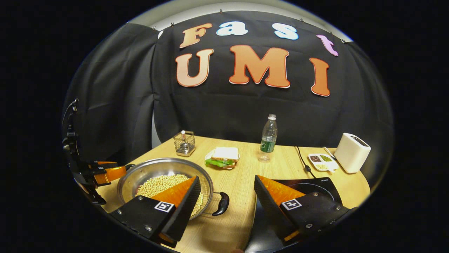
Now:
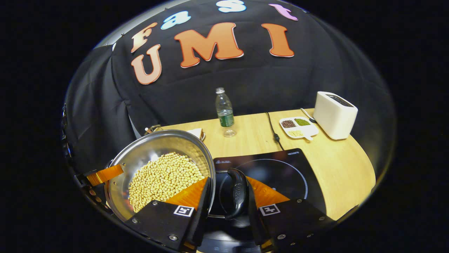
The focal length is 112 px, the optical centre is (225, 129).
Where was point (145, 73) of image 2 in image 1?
[187, 74]
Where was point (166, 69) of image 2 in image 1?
[211, 78]
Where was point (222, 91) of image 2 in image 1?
[274, 118]
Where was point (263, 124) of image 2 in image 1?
[293, 156]
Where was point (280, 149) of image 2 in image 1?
[312, 177]
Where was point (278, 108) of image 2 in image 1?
[304, 142]
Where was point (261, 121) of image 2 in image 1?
[291, 153]
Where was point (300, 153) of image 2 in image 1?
[329, 180]
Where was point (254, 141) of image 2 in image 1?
[287, 169]
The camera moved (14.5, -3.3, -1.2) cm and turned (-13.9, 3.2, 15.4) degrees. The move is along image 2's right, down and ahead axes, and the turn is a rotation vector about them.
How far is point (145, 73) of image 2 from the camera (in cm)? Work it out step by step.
Match in image 1: (187, 74)
Lens distortion: too large to triangulate
Depth by eye: about 54.0 cm
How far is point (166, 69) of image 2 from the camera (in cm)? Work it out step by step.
Match in image 1: (211, 78)
Lens distortion: too large to triangulate
Depth by eye: about 53.7 cm
